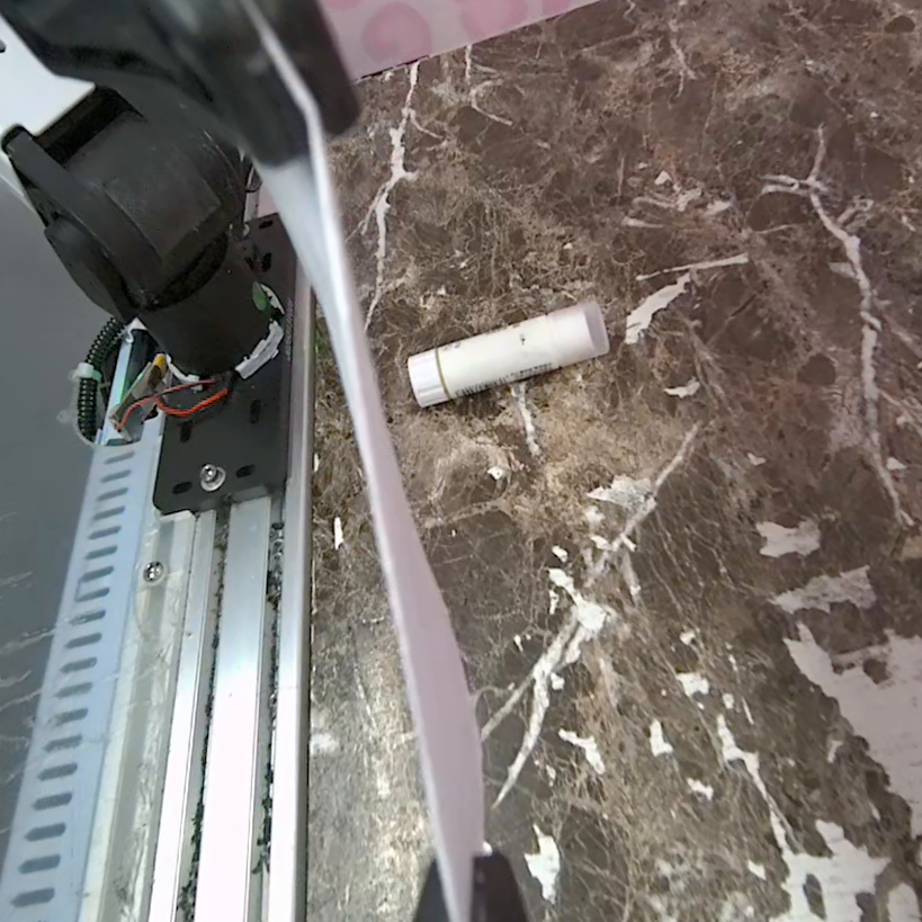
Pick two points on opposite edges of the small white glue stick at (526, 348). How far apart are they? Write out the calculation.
Actual size ≈ 9.6 cm
Edges: (411, 384), (603, 325)
Size in the image = sqrt((603 - 411)^2 + (384 - 325)^2) = 201 px
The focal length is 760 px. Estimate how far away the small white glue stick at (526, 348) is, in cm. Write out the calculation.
Depth = focal length * actual size / size in the image = 760 * 9.6 / 201 = 36.3 cm
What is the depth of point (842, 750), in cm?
25.6
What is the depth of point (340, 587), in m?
0.340
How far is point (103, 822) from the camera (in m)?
0.308
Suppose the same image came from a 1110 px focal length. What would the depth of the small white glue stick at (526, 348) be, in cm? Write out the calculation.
Depth = focal length * actual size / size in the image = 1110 * 9.6 / 201 = 53.0 cm
